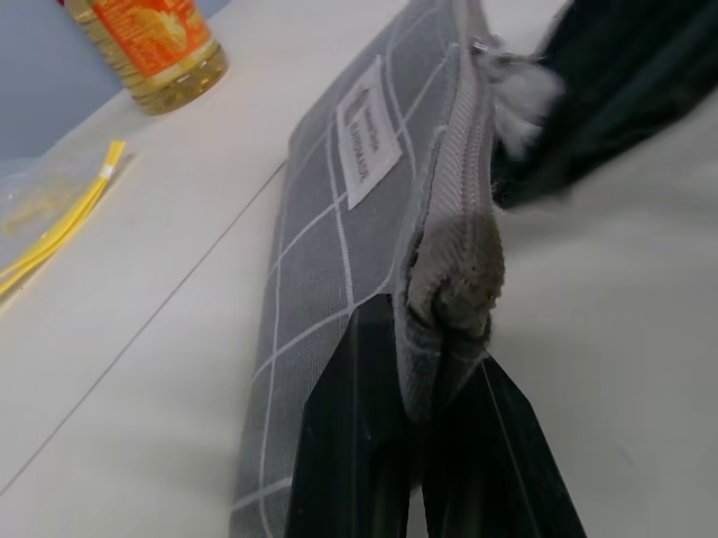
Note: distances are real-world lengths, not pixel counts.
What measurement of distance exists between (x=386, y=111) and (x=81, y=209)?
28.1cm

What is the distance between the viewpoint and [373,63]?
163mm

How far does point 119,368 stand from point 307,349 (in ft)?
0.44

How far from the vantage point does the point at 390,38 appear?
0.518 ft

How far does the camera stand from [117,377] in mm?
201

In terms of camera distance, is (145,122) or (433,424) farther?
(145,122)

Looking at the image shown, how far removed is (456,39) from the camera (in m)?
0.11

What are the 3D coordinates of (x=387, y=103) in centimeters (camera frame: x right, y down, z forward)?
(0.9, -5.4, 14.1)

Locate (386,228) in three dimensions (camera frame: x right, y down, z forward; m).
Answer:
(0.007, -0.011, 0.116)

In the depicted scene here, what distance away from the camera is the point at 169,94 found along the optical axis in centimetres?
40.5

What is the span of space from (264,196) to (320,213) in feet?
0.38

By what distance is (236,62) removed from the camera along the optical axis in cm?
44.5

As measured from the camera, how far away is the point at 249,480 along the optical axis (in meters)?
0.12

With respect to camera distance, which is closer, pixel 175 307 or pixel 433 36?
pixel 433 36

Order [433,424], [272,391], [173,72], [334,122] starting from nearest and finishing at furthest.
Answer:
[433,424] < [272,391] < [334,122] < [173,72]

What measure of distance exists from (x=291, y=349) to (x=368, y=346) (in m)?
0.06

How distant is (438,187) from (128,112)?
0.49 metres

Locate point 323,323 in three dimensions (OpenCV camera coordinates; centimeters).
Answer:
(-0.9, 1.4, 11.7)

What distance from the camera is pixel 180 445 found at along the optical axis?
16.0cm

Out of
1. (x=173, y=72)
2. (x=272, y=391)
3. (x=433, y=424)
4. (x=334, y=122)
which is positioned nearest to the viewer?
(x=433, y=424)

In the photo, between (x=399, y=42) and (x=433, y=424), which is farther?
(x=399, y=42)

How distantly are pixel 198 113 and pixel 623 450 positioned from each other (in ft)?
1.28

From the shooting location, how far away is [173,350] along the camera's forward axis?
0.659 ft
